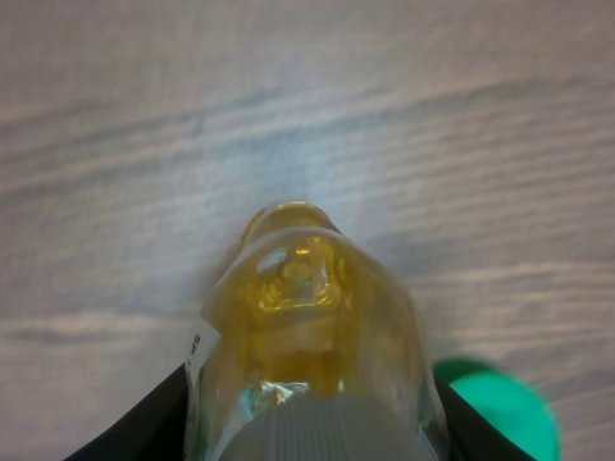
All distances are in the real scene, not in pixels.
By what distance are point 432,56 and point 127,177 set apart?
0.651ft

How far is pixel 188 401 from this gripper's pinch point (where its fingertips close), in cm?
2.8

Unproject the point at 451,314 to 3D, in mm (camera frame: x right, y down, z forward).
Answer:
(89, 52, 257)

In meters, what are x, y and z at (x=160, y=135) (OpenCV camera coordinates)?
(-0.084, -0.055, 0.238)

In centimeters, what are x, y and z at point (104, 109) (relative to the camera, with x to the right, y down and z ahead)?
(-11.6, -6.9, 23.5)

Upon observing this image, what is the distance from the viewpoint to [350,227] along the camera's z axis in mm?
250

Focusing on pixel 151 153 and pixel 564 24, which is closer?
pixel 151 153

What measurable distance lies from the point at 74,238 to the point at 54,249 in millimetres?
12

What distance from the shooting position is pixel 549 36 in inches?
10.66

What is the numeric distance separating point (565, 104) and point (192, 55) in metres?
0.238

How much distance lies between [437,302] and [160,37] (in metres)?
0.228

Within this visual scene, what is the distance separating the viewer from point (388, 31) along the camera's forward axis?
0.257 meters

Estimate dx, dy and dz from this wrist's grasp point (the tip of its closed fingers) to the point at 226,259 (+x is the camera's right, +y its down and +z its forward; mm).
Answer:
(-46, -17, 146)

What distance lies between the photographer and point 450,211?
25.9 centimetres

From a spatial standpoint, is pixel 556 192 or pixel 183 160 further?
pixel 556 192

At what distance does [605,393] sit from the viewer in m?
0.268

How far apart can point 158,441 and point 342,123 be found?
216 mm

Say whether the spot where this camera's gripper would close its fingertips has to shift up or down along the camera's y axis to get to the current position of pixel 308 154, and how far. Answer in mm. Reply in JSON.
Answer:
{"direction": "up", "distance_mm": 79}

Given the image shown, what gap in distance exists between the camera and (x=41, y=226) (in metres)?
0.229

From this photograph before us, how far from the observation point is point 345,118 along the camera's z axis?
0.252 meters

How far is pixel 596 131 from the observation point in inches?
10.74

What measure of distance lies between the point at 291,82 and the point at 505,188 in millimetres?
149

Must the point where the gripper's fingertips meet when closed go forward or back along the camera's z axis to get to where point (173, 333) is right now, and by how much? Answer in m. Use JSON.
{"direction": "forward", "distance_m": 0.141}

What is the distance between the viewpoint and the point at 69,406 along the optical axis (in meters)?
0.228

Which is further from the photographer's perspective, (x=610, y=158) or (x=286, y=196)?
(x=610, y=158)
